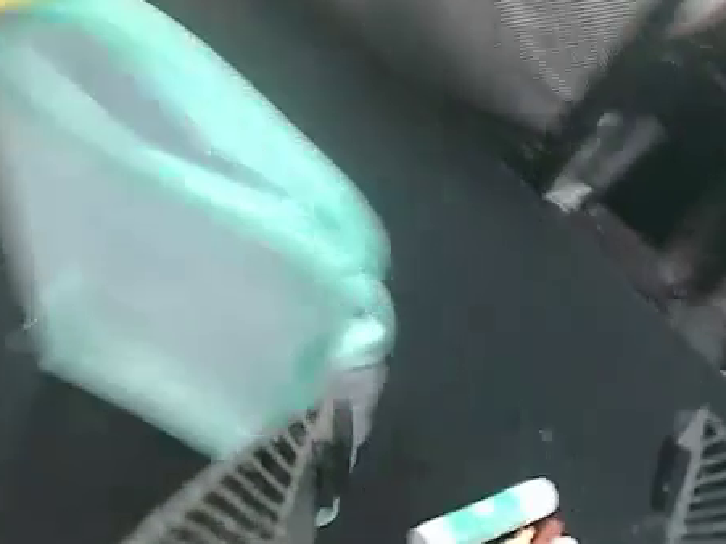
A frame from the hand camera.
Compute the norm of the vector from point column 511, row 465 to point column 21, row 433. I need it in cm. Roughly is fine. 23 centimeters.
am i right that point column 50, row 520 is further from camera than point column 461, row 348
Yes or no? No.
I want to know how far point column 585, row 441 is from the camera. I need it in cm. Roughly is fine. 40 centimeters.
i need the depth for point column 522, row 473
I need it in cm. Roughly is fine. 38 centimeters.
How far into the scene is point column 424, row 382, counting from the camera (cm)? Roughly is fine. 39 centimeters.
